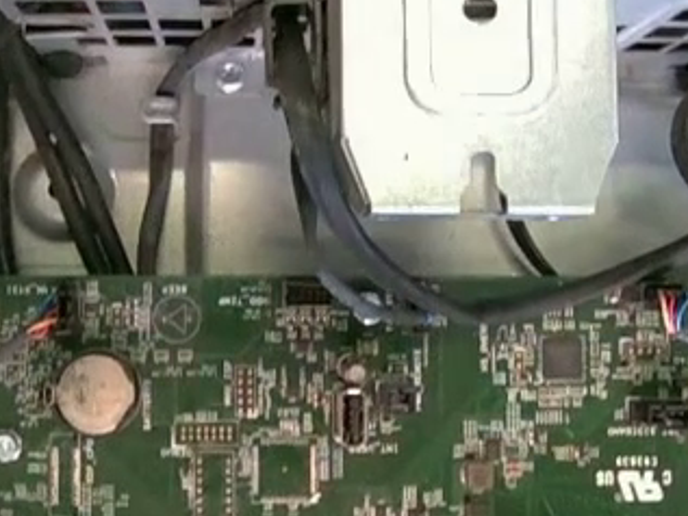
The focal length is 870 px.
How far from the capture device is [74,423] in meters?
0.213

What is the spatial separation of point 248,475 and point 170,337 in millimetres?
42

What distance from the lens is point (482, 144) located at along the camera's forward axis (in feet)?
0.492

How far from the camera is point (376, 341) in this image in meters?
0.229

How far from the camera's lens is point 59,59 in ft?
0.765

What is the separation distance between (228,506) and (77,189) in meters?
0.094

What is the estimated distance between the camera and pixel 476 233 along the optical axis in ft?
0.813

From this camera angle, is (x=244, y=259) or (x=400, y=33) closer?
(x=400, y=33)

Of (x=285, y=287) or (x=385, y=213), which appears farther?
(x=285, y=287)

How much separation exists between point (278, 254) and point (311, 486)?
63mm

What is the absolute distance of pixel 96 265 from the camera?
0.230m

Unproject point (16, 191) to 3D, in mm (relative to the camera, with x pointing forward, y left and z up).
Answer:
(235, 92, 19)

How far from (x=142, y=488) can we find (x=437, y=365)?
0.275 ft

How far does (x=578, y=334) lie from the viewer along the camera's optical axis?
23.6 centimetres

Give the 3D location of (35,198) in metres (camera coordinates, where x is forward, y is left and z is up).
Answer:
(0.235, 0.086, 0.017)

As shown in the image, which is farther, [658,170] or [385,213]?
[658,170]

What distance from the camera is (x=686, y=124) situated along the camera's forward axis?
229 mm
